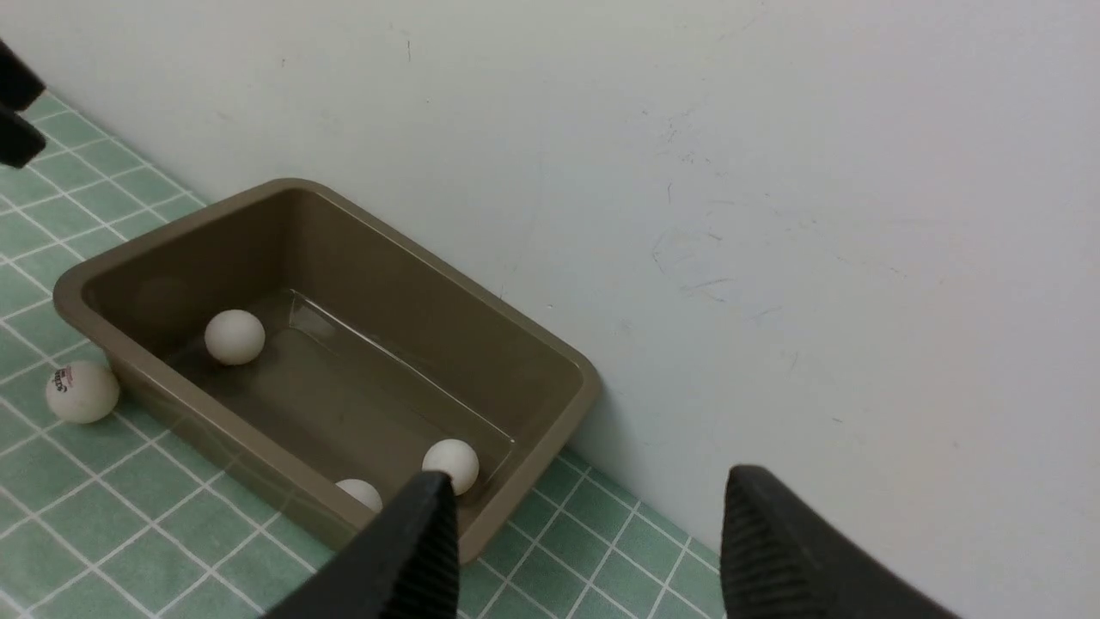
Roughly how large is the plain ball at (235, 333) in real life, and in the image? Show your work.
Actual size ≈ 4.2 cm
Edge pixels: (235, 309), (235, 364)
Apparent size = 364 - 309 = 55 px
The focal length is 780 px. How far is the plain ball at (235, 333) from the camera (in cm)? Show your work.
Distance = focal length * actual size / apparent size = 780 * 4.2 / 55 = 59.6 cm
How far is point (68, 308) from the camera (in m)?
0.462
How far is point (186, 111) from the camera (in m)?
0.684
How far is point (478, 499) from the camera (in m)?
0.582
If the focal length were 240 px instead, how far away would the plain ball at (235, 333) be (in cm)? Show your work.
Distance = focal length * actual size / apparent size = 240 * 4.2 / 55 = 18.3 cm
